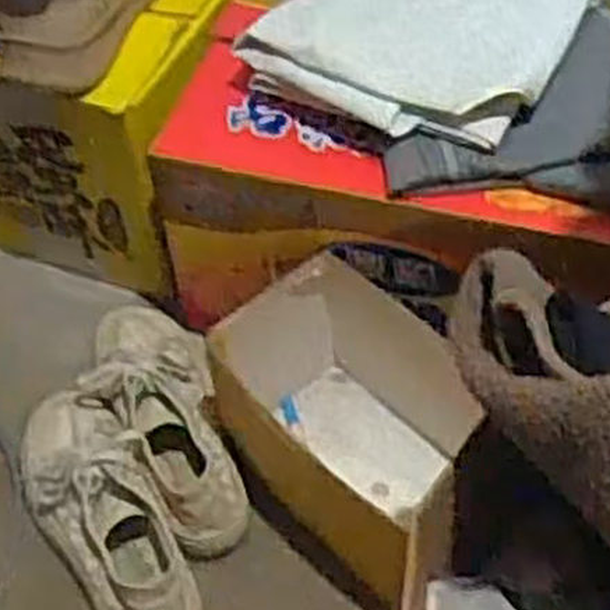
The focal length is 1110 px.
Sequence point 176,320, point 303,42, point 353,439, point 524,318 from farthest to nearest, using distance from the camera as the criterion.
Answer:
point 176,320 > point 353,439 > point 303,42 > point 524,318

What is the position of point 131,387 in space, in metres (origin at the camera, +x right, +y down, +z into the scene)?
(-0.138, 0.065, 0.896)

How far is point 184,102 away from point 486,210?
0.276m

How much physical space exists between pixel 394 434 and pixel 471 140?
0.899 feet

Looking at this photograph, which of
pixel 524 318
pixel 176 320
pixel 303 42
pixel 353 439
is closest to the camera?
pixel 524 318

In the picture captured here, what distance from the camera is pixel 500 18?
858 mm

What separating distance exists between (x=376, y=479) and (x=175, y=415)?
6.71 inches

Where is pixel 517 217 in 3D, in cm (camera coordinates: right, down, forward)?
(15.2, -6.3, 79.1)

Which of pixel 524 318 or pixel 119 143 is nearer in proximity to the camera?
pixel 524 318

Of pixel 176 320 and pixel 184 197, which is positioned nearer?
pixel 184 197

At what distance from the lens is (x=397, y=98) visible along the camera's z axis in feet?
2.636

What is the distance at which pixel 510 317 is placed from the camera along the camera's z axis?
529 millimetres

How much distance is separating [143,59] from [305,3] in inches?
5.93

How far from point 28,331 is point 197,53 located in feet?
1.016

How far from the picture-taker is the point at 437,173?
0.797 meters

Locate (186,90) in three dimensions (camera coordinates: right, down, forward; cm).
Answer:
(-9.9, -17.9, 92.3)

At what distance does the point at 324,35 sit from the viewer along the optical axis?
0.830m

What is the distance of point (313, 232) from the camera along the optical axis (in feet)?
2.840

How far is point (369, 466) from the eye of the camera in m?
0.918

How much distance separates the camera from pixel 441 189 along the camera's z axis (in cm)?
80.0

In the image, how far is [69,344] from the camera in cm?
103.6

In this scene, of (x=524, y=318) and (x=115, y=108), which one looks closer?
(x=524, y=318)

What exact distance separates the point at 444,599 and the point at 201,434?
347mm
